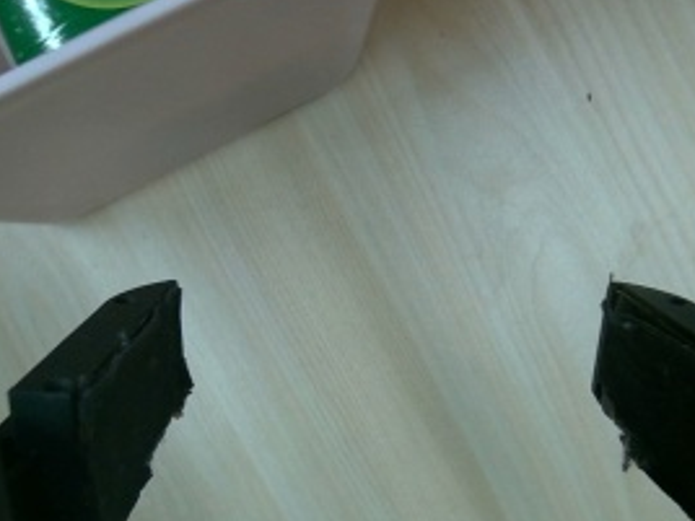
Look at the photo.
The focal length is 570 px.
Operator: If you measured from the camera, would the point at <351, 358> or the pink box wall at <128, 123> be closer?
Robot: pink box wall at <128, 123>
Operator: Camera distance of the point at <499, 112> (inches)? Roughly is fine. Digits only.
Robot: 9
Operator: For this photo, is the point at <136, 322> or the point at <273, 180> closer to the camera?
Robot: point at <136, 322>
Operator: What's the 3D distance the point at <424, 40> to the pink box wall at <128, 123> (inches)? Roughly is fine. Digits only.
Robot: 5
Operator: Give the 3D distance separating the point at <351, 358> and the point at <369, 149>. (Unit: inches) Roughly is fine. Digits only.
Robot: 3
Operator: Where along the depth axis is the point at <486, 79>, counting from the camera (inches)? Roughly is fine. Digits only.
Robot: 9
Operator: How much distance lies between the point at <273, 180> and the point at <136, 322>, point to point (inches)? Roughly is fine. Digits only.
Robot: 6
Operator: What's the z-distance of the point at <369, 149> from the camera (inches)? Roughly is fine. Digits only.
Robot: 9
